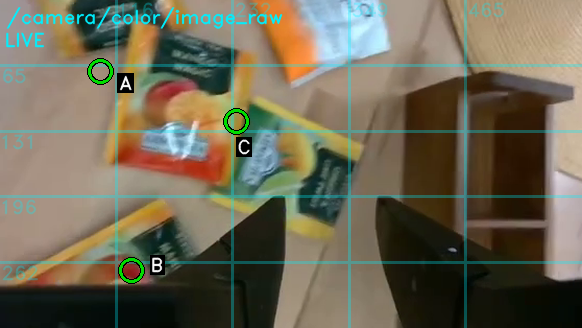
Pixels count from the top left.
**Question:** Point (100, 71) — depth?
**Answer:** 0.18 meters

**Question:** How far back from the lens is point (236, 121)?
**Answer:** 0.19 meters

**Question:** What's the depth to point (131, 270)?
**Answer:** 0.18 meters

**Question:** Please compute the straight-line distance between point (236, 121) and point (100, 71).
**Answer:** 0.07 meters

